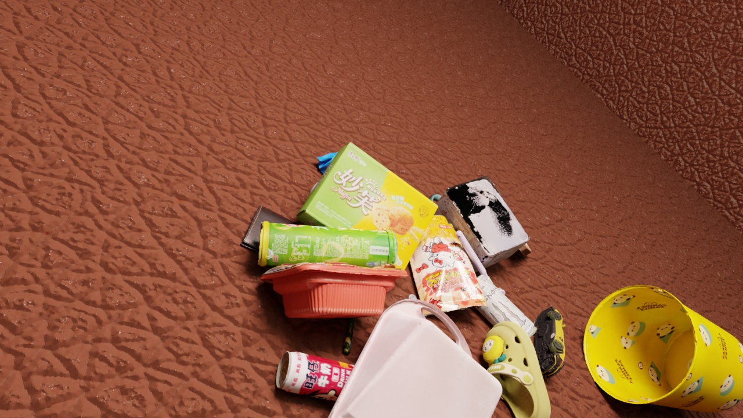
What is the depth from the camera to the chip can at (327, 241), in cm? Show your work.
Edges: (259, 243), (396, 245)
Real size across the line of sight ~ 22.1 cm
Size in the image = sqrt((396 - 259)**2 + (245 - 243)**2) = 137 px
Focal length ~ 530 px
Depth = focal length * real size / size in the image = 530 * 22.1 / 137 = 85.5 cm
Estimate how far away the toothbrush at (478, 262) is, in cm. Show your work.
Edges: (457, 230), (503, 293)
Real size across the line of sight ~ 15.5 cm
Size in the image = sqrt((503 - 457)**2 + (293 - 230)**2) = 78 px
Depth = focal length * real size / size in the image = 530 * 15.5 / 78 = 105.3 cm
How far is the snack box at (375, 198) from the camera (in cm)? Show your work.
Edges: (320, 177), (423, 237)
Real size across the line of sight ~ 21.4 cm
Size in the image = sqrt((423 - 320)**2 + (237 - 177)**2) = 119 px
Depth = focal length * real size / size in the image = 530 * 21.4 / 119 = 95.3 cm
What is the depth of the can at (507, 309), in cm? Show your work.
Edges: (477, 276), (532, 335)
Real size across the line of sight ~ 15.7 cm
Size in the image = sqrt((532 - 477)**2 + (335 - 276)**2) = 81 px
Depth = focal length * real size / size in the image = 530 * 15.7 / 81 = 102.7 cm
